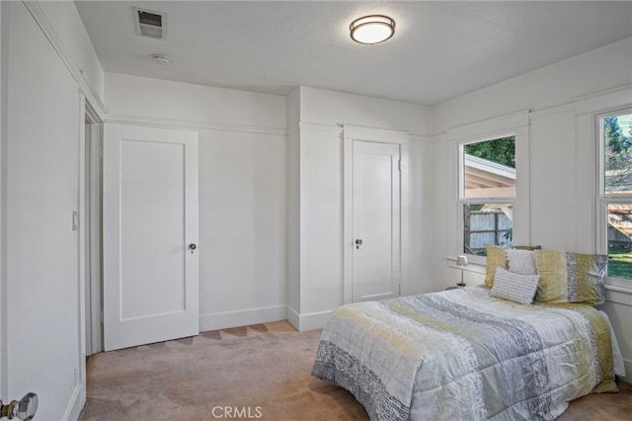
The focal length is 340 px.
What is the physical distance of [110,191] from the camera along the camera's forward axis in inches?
126

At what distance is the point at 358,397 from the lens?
216 cm

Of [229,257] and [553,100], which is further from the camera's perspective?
[229,257]

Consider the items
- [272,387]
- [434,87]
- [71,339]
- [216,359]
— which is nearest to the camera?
[71,339]

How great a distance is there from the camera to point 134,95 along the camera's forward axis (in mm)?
3355

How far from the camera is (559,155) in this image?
3064 millimetres

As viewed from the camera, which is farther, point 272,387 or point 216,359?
point 216,359

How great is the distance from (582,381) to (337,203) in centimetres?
256

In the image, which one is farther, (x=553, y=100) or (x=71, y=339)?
(x=553, y=100)

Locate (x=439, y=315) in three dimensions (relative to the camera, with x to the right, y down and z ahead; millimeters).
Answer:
(888, 754, 2418)

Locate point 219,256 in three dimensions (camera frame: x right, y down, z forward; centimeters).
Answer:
(-106, 51, 373)

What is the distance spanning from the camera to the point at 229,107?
148 inches

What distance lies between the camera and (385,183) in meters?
4.15

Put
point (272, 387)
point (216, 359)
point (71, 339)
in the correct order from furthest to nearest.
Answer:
1. point (216, 359)
2. point (272, 387)
3. point (71, 339)

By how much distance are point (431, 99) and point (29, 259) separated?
13.3 feet

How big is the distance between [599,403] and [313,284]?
249 centimetres

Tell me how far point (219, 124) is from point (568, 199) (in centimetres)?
348

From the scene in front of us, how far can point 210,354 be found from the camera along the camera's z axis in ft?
10.1

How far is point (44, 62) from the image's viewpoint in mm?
1647

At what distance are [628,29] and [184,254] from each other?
13.6 ft

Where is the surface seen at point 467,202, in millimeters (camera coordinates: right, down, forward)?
(1791, -99, 3988)

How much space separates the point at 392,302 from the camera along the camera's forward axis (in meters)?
2.67

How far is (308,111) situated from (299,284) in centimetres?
190
